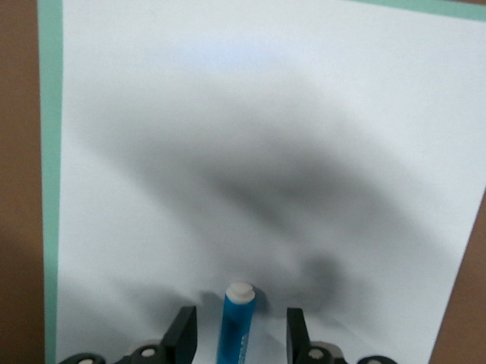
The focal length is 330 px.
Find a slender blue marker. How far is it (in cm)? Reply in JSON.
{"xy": [235, 343], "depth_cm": 17.4}
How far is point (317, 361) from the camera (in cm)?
11.2
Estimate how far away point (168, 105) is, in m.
0.160
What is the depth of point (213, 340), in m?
0.188
